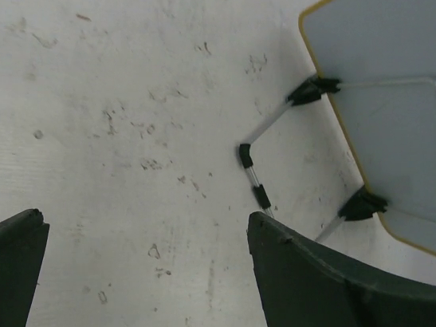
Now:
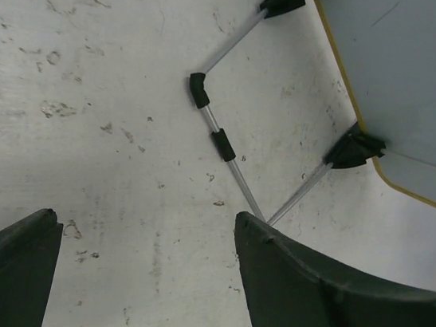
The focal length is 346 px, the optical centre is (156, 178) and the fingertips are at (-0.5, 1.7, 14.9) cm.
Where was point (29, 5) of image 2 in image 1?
[139, 96]
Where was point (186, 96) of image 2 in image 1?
[236, 160]
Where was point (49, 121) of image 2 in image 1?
[145, 172]
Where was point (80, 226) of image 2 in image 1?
[160, 249]
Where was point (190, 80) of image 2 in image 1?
[239, 149]
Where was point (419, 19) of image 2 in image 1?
[401, 115]
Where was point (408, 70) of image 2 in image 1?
[398, 148]
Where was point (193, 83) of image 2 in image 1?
[241, 151]
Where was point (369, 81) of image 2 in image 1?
[371, 154]
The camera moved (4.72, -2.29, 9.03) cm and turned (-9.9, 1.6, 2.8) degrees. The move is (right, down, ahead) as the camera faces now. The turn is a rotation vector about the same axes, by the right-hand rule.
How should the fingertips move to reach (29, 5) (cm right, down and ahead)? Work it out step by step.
Match in image 1: (139, 96)
Lens distortion: small
Without the rotation = (139, 96) rotated by (9.9, -1.6, -2.8) degrees = (122, 31)
Parallax in x = 122 − 29 = 93 px
Pixels from centre = 122 − 156 = -34 px
Depth = (focal length × move right − pixels from centre × move ahead) ÷ parallax = (346 × 4.72 − (-34) × 9.03) ÷ 93 = (1633.12 − (-307.02)) ÷ 93 = 1940.14 ÷ 93 = 20.9 cm
Right of the camera = (x − centre x) × depth ÷ focal length = (29 − 156) × 20.9 ÷ 346 = -7.7 cm
Down from the camera = (y − centre y) × depth ÷ focal length = (5 − 178) × 20.9 ÷ 346 = -10.4 cm
Offset = (right, down, depth) − fingertips = (-7.7, -10.4, 20.9) − (-0.5, 1.7, 14.9) = (-7.2, -12.1, 6.0) cm
Is that point where the fingertips would close? no
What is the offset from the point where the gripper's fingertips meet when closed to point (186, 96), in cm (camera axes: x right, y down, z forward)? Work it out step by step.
Match in image 1: (236, 160)
Lens distortion: small
Without the rotation = (236, 160) rotated by (9.9, -1.6, -2.8) degrees = (225, 95)
Parallax in x = 225 − 186 = 39 px
Pixels from centre = 225 − 156 = 69 px
Depth = (focal length × move right − pixels from centre × move ahead) ÷ parallax = (346 × 4.72 − 69 × 9.03) ÷ 39 = (1633.12 − 623.07) ÷ 39 = 1010.05 ÷ 39 = 25.9 cm
Right of the camera = (x − centre x) × depth ÷ focal length = (186 − 156) × 25.9 ÷ 346 = 2.2 cm
Down from the camera = (y − centre y) × depth ÷ focal length = (96 − 178) × 25.9 ÷ 346 = -6.1 cm
Offset = (right, down, depth) − fingertips = (2.2, -6.1, 25.9) − (-0.5, 1.7, 14.9) = (2.7, -7.8, 11.0) cm
Is that point where the fingertips would close? no
